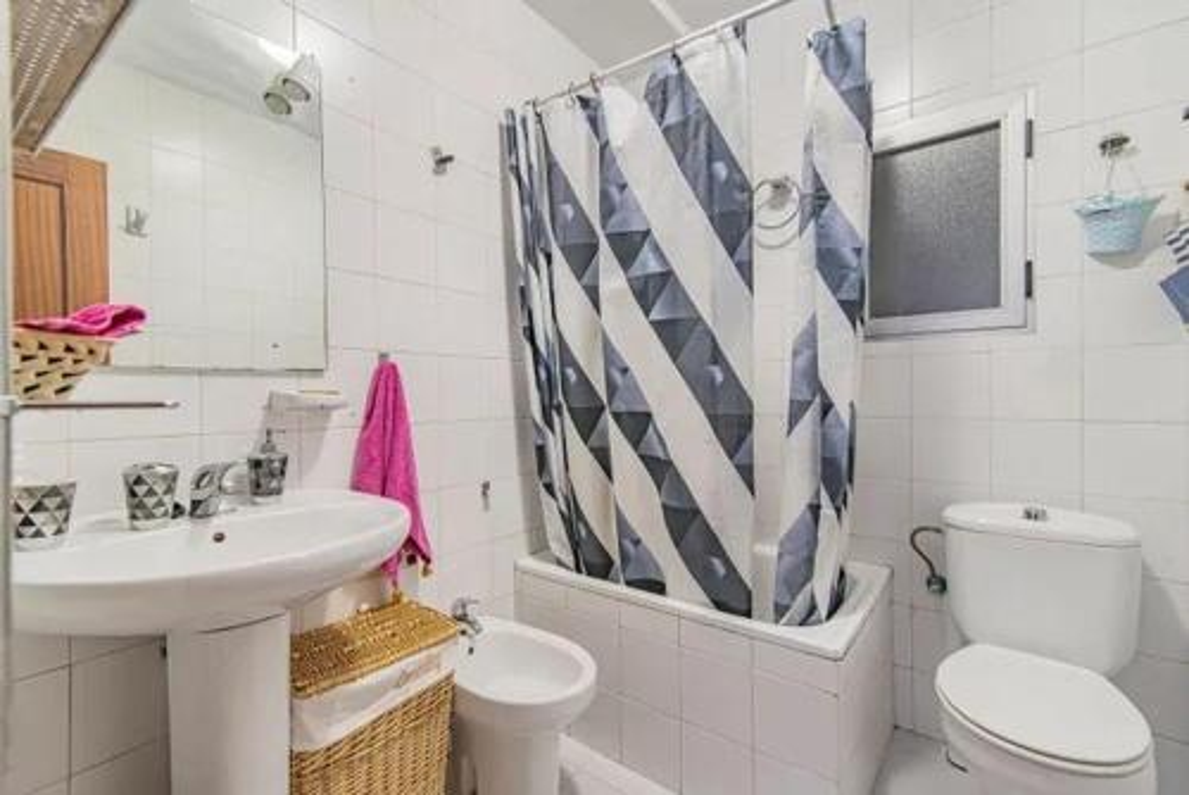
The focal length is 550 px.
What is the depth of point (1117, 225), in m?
1.490
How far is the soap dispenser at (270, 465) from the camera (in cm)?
127.6
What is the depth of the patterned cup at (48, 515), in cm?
93.5
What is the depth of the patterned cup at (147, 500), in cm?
106.6
